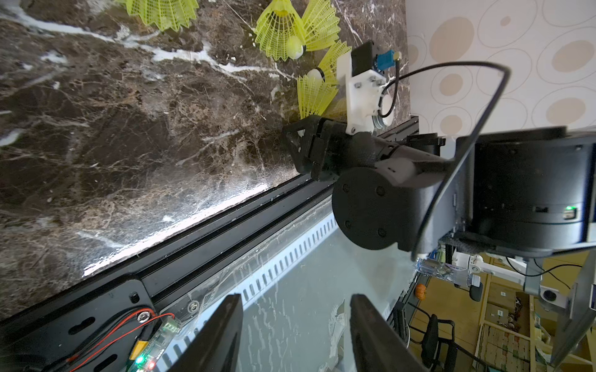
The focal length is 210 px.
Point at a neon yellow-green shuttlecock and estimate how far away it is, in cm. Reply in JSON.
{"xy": [317, 92], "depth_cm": 29.3}
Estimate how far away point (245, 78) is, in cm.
26.5
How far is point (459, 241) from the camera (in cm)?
17.2
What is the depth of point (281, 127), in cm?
31.0
